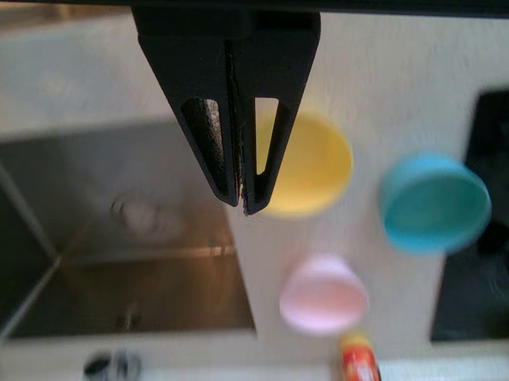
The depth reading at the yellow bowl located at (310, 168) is 0.395 m.
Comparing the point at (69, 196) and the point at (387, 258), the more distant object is the point at (69, 196).
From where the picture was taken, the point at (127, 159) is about 0.659 m away.
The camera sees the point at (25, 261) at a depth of 0.757 m.
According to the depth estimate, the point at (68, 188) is 0.707 m from the camera.
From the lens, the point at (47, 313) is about 0.722 m away.
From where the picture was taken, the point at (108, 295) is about 0.730 m away.
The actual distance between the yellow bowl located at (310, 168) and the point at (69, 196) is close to 0.543 m.
